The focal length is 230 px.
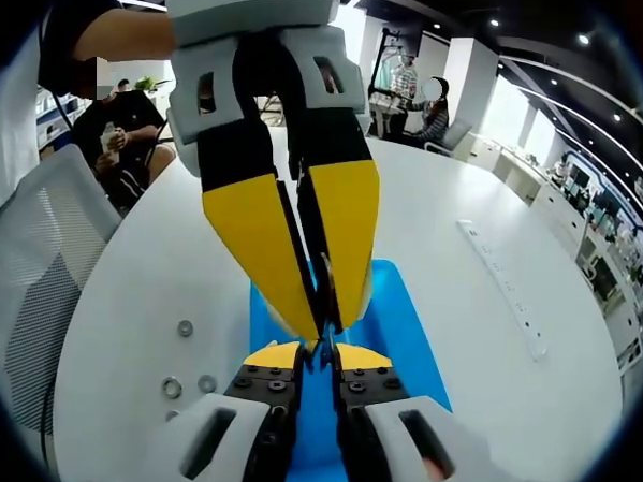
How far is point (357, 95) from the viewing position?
0.068 meters

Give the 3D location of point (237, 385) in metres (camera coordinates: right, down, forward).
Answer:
(-0.030, 0.053, 0.066)

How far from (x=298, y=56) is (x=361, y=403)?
0.432ft

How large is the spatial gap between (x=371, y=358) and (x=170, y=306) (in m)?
0.188

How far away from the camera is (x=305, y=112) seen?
6.4 centimetres

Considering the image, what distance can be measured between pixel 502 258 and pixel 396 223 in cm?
22.8

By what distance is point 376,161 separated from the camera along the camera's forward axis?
522mm

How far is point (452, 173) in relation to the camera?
1.968 ft

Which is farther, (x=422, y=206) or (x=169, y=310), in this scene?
(x=422, y=206)

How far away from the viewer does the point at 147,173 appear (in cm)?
63.5

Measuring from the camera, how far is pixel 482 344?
192mm

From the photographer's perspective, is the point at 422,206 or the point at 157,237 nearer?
the point at 157,237

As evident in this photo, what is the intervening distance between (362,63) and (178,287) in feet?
13.496

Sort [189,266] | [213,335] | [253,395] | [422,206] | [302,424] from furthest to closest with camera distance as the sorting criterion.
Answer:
[422,206]
[189,266]
[213,335]
[302,424]
[253,395]

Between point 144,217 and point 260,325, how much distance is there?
25.8 cm

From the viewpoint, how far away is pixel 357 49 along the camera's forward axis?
8.948 ft

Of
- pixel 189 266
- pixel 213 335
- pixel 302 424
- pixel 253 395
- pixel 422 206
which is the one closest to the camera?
pixel 253 395

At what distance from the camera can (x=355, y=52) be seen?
2756 mm

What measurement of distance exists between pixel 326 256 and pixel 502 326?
0.299 metres

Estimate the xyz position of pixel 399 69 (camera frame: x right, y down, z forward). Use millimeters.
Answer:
(680, -1487, 1461)

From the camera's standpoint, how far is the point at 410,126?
8.077ft

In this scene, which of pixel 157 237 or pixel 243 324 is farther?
pixel 157 237

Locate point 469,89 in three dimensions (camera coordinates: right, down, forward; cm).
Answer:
(247.2, -252.6, 253.4)
